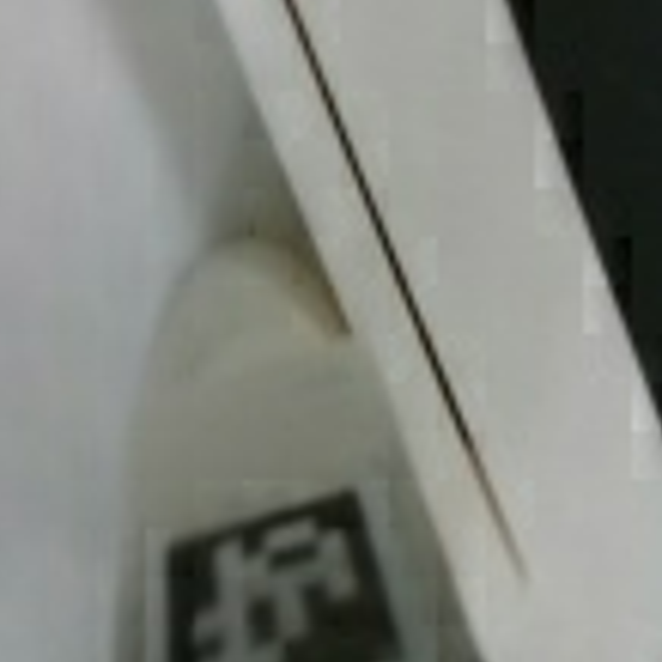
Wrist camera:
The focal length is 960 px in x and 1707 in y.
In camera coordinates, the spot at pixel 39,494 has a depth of 15.1 centimetres.
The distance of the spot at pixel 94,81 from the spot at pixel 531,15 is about 6.6 centimetres.
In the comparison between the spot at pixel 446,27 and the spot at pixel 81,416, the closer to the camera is the spot at pixel 446,27.
